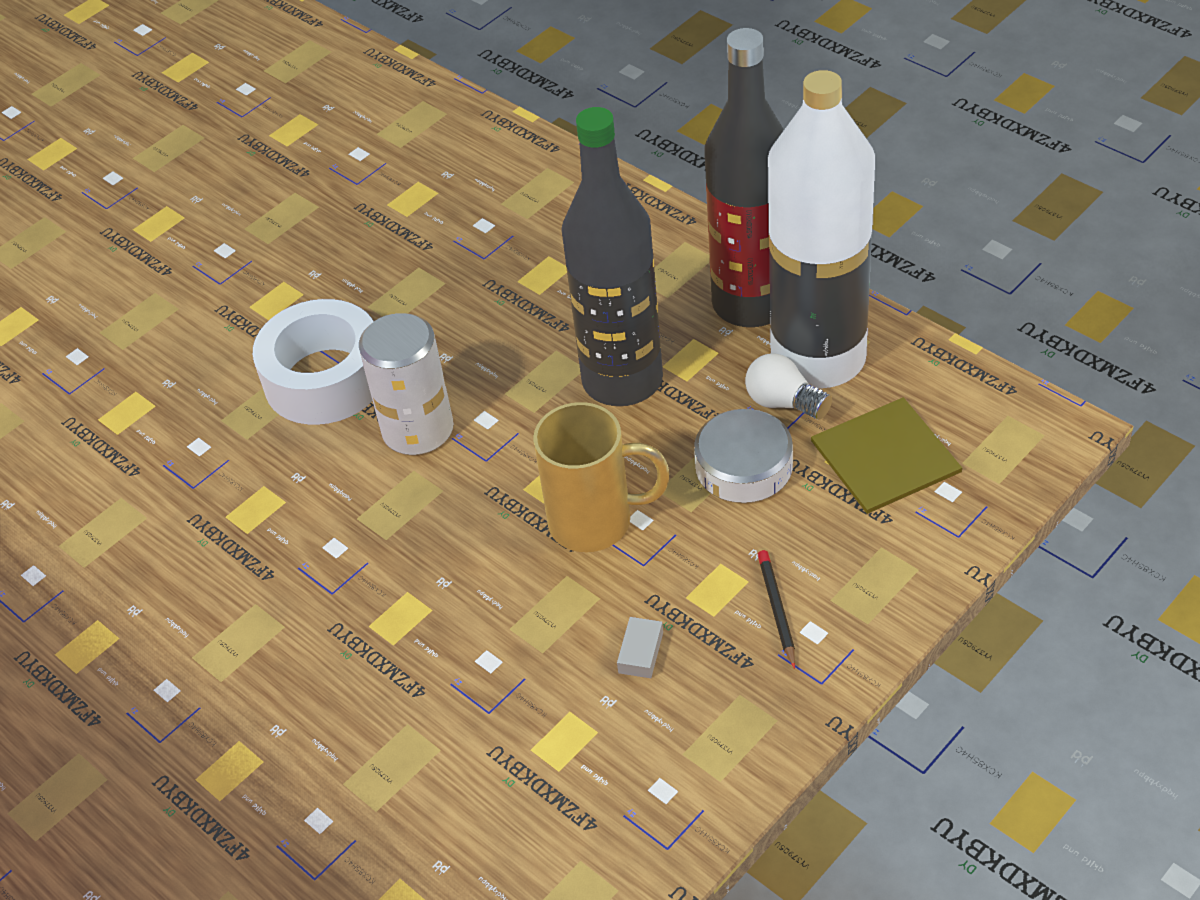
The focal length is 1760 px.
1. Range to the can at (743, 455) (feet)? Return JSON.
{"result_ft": 5}
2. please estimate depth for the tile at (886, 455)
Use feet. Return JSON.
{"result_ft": 5}
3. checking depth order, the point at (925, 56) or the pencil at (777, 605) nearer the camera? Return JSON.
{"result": "pencil at (777, 605)"}
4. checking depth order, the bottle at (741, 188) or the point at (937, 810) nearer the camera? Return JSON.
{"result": "bottle at (741, 188)"}
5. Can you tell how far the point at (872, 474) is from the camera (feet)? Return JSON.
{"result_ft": 5}
